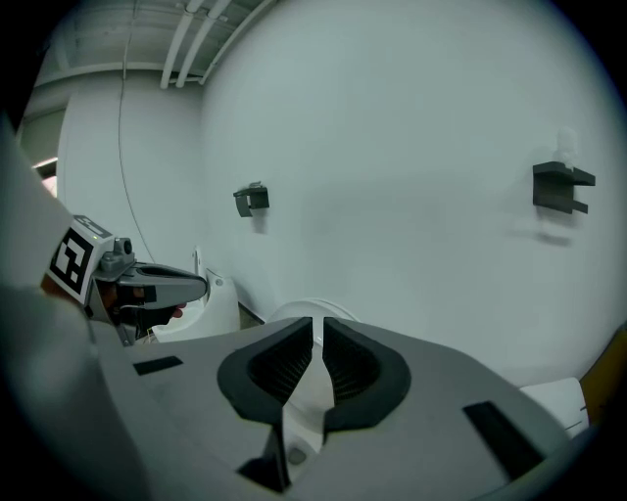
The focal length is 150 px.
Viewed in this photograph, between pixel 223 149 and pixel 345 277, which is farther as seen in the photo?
pixel 223 149

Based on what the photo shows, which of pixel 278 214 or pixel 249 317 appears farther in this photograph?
pixel 249 317

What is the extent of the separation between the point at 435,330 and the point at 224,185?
1.39 metres

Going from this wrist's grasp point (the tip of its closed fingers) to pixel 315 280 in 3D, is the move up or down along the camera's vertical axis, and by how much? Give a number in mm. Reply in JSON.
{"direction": "down", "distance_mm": 94}

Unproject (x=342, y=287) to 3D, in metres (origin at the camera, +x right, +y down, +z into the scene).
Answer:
(0.107, 0.159, 0.571)

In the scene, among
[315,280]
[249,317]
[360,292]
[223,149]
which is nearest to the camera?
[360,292]

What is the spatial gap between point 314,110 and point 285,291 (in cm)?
85.2

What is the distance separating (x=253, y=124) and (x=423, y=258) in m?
0.95

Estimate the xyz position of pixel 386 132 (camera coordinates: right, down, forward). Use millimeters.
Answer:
(198, -319, 331)

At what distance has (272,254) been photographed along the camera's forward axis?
0.78 meters

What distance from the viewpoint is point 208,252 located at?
4.567ft

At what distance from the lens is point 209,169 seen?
41.30 inches

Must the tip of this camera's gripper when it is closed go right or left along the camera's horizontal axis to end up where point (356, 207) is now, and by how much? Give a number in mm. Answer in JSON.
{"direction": "right", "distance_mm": 136}

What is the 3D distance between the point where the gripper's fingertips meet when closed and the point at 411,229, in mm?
397

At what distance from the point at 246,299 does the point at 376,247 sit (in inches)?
48.67

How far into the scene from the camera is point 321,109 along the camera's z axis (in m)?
0.41

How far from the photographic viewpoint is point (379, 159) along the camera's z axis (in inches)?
14.48

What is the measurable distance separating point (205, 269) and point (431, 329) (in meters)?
1.16

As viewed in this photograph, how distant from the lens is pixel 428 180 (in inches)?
12.29

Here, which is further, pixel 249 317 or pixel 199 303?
pixel 249 317

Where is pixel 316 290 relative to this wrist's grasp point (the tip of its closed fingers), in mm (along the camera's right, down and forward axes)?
(14, 143, 552)

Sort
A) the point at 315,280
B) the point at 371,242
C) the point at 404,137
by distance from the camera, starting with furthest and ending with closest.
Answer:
the point at 315,280 → the point at 371,242 → the point at 404,137

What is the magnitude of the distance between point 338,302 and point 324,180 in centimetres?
48.5

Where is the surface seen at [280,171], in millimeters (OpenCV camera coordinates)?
(-150, -326, 595)

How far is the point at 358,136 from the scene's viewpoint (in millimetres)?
379

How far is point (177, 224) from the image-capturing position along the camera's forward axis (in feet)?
3.72

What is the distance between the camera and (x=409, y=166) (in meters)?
0.33
